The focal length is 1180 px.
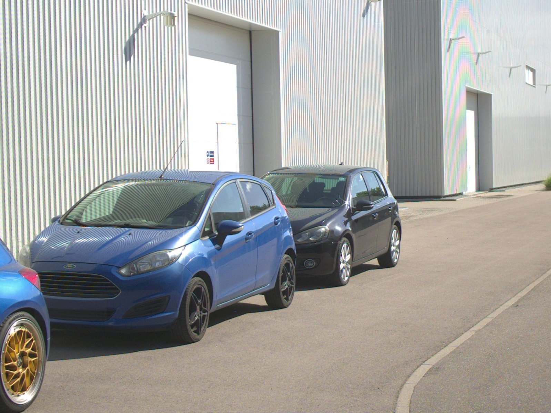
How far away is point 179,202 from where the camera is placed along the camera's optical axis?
13.0 meters

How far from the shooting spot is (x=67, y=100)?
17.3m

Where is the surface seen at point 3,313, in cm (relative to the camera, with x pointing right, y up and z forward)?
(-163, -64, 711)

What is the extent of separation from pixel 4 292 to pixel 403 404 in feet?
8.73

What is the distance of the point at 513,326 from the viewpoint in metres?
11.3

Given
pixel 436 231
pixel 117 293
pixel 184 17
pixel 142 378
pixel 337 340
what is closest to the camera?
pixel 142 378

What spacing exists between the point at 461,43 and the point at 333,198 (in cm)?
2868

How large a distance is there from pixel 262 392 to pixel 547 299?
626 cm

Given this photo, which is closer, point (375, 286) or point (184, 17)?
point (375, 286)

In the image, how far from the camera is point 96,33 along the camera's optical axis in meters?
18.0

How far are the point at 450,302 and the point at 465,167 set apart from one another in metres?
32.3

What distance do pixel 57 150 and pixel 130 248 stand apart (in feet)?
23.9

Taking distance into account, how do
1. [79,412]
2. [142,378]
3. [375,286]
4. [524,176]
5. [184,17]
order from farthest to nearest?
1. [524,176]
2. [184,17]
3. [375,286]
4. [142,378]
5. [79,412]

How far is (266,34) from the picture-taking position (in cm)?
2635

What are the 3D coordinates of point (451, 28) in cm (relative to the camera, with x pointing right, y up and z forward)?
(641, 645, 4291)

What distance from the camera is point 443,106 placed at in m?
43.2

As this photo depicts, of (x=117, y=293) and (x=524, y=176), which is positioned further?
(x=524, y=176)

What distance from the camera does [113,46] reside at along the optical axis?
1856 centimetres

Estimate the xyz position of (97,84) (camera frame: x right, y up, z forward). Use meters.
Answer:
(-2.72, 1.84, 18.03)

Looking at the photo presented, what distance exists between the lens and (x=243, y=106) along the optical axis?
25.4m

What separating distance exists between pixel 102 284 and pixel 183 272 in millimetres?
688

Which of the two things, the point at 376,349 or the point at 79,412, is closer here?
the point at 79,412

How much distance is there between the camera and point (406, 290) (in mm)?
14468
